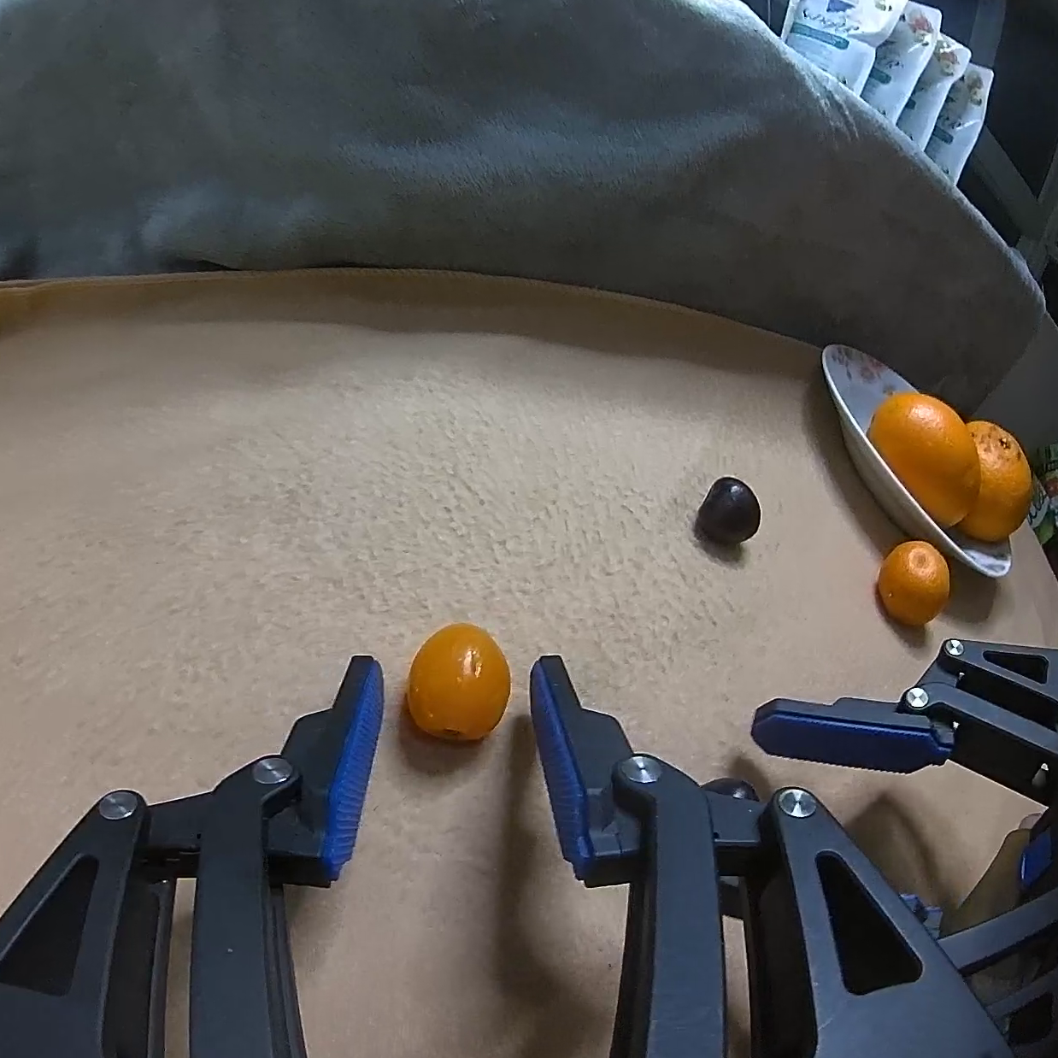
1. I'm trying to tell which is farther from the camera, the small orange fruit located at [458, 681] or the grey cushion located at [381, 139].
The farther one is the grey cushion.
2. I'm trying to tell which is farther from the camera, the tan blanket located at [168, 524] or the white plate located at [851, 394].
The farther one is the white plate.
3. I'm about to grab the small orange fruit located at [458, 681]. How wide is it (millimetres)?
Close to 24 mm.
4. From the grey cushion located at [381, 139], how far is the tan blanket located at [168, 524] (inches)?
~6.4 in
